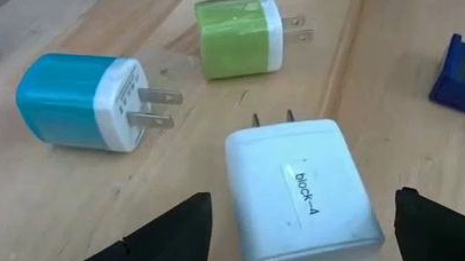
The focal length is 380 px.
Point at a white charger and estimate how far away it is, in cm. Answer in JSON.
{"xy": [313, 238], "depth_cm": 9.5}
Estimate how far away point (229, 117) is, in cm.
15.8
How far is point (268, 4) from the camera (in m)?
0.16
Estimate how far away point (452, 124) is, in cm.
16.2
